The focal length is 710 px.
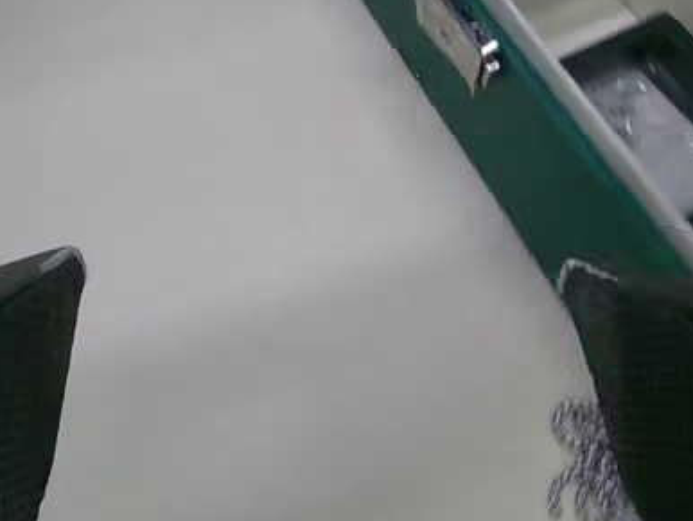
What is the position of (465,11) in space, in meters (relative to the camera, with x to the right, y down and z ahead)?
(0.032, -0.068, 0.191)

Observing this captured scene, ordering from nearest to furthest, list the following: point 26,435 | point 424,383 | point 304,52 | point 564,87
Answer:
point 26,435
point 564,87
point 424,383
point 304,52

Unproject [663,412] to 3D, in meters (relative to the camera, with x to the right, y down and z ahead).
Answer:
(0.035, 0.017, 0.084)

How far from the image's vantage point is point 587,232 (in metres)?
0.186

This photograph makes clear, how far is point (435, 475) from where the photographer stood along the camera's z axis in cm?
19.5

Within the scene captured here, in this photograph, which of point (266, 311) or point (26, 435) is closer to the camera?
point (26, 435)

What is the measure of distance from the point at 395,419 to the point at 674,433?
0.404 feet

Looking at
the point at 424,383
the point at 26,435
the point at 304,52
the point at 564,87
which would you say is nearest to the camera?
the point at 26,435

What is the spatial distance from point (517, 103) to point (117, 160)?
132 millimetres

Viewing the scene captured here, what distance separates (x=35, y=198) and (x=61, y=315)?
0.155 meters

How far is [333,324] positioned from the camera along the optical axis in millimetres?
211

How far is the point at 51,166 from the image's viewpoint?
9.13 inches

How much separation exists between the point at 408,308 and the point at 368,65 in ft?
0.303

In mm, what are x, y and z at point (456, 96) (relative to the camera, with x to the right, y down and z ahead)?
(35, -52, 225)

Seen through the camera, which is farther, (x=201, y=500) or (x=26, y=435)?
(x=201, y=500)

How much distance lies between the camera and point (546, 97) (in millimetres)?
178

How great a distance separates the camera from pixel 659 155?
0.750 feet

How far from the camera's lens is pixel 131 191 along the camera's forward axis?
22.8 centimetres

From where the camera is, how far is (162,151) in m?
0.235

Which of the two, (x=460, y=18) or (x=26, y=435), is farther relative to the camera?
(x=460, y=18)

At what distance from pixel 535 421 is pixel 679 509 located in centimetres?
12.1

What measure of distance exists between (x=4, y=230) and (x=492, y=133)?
159 mm

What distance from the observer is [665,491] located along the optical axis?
0.085m
